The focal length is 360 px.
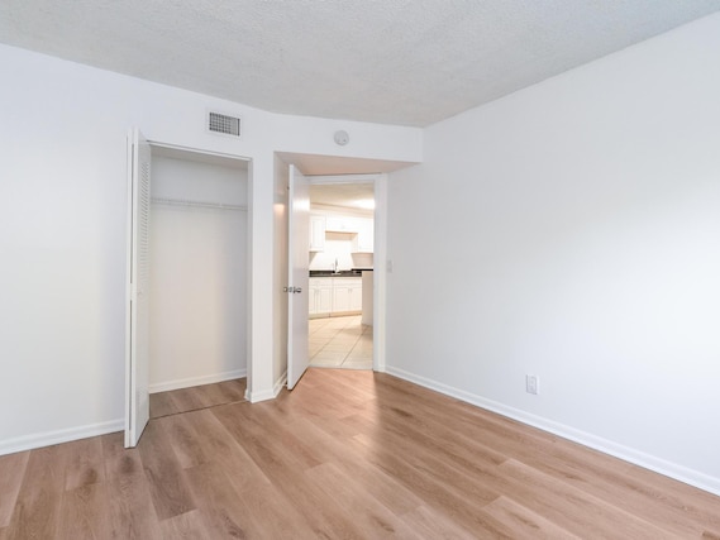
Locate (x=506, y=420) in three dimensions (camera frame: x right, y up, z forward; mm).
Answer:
(1078, -1117, 2707)

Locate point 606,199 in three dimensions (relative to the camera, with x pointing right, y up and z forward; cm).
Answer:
(152, 44, 229)

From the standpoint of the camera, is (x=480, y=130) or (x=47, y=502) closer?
(x=47, y=502)

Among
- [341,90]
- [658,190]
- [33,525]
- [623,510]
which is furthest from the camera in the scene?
[341,90]

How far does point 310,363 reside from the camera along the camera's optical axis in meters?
4.07

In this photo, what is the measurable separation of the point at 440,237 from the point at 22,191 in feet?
10.0

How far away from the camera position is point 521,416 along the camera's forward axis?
2693 mm

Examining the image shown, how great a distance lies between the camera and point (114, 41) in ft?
6.57

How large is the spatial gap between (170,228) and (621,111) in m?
3.41

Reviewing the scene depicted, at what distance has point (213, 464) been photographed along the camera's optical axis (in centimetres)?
200

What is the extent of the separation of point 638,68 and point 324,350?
12.9 ft

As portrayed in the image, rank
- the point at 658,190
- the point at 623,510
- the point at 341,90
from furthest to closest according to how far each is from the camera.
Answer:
the point at 341,90 → the point at 658,190 → the point at 623,510

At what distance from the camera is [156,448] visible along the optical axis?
2.15m

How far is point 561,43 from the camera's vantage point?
2132 mm

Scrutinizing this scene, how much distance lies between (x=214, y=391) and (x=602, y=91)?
12.0 ft

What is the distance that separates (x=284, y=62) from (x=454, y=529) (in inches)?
106

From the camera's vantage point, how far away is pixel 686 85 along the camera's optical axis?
6.57 feet

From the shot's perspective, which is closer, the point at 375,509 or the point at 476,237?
the point at 375,509

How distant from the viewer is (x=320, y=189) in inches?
221

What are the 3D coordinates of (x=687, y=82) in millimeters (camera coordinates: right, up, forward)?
(1742, 1000, 1999)

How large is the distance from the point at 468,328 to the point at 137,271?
2512 mm

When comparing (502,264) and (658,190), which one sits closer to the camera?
(658,190)

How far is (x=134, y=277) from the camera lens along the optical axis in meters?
2.09
